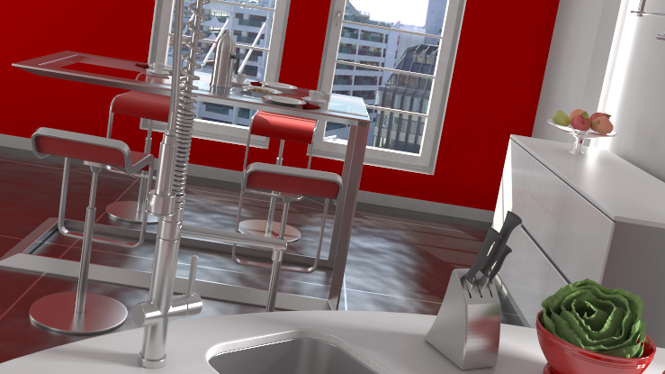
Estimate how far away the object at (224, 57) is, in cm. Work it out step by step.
Endpoints: (226, 30), (221, 93)
Real size ≈ 32.1 cm
Apparent size = sqrt((226 - 221)^2 + (93 - 30)^2) = 63 px
Focal length ≈ 800 px
Distance = focal length * real size / apparent size = 800 * 32.1 / 63 = 407.6 cm
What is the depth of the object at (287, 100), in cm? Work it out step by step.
Endpoints: (263, 97), (305, 103)
Real size ≈ 21.1 cm
Apparent size = sqrt((305 - 263)^2 + (103 - 97)^2) = 42 px
Distance = focal length * real size / apparent size = 800 * 21.1 / 42 = 401.9 cm
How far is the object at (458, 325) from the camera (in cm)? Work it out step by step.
Endpoints: (463, 269), (463, 370)
Real size ≈ 20.7 cm
Apparent size = 370 - 269 = 101 px
Distance = focal length * real size / apparent size = 800 * 20.7 / 101 = 164.0 cm
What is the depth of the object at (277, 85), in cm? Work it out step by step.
Endpoints: (262, 82), (296, 89)
Real size ≈ 19.4 cm
Apparent size = sqrt((296 - 262)^2 + (89 - 82)^2) = 35 px
Distance = focal length * real size / apparent size = 800 * 19.4 / 35 = 443.4 cm
